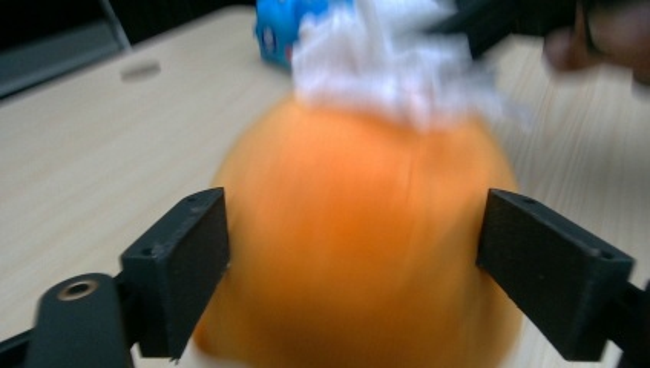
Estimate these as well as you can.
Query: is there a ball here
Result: Yep
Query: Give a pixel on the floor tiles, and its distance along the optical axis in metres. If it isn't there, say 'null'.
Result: null
